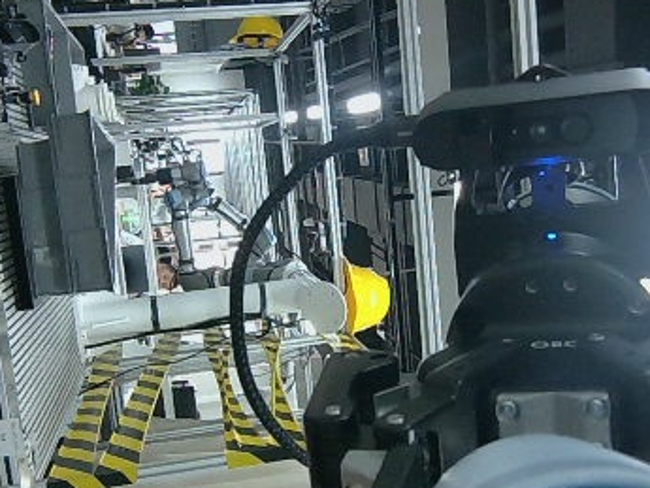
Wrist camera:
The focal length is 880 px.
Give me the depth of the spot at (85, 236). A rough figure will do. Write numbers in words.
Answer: Seven feet
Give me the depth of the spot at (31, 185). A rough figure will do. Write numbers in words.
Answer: Seven feet
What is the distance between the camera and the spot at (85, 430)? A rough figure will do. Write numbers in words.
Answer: Seven feet
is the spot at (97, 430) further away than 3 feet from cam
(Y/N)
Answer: Y
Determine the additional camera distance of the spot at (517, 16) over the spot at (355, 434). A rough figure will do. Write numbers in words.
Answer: Four feet
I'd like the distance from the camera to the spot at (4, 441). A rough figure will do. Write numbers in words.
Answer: Six feet
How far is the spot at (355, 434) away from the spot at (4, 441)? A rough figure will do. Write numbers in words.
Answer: Six feet
